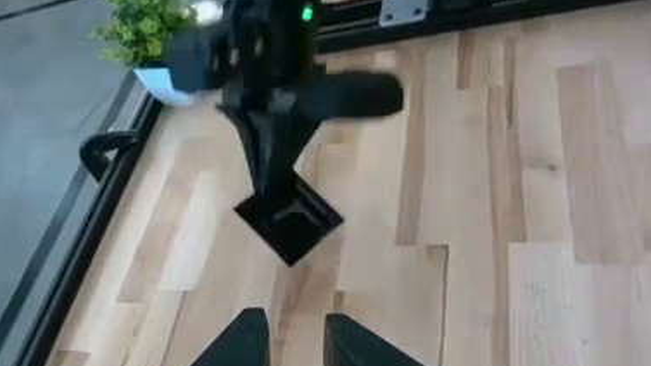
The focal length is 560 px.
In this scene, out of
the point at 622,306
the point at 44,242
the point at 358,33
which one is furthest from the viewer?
the point at 44,242

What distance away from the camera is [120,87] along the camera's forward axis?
2600mm

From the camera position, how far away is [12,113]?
2.75 m

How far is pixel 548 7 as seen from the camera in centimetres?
60.9

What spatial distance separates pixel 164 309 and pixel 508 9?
0.46 meters

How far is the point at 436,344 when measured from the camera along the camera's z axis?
0.41m

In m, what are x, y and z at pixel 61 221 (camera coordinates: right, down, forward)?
(-1.033, 0.148, 2.064)

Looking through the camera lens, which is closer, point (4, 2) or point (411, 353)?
point (411, 353)

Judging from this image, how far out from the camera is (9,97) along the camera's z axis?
9.415ft

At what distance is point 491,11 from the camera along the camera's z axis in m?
0.62

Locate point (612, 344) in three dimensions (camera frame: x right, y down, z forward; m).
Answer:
(0.183, 0.105, 0.379)

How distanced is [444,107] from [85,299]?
1.318 ft

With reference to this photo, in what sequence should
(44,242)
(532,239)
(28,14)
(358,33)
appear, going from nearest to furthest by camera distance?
(532,239), (358,33), (44,242), (28,14)

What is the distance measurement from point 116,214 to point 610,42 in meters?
0.52

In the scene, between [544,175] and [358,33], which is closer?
[544,175]

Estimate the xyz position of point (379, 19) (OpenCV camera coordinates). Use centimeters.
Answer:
(5.8, -18.5, 67.7)

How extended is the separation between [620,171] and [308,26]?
26.9cm

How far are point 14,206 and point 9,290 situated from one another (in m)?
0.47

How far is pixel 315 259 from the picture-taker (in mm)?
487

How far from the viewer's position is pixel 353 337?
91 millimetres

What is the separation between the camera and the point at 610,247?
0.43 m

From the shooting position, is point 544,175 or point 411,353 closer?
point 411,353

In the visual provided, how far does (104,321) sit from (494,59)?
1.510 feet
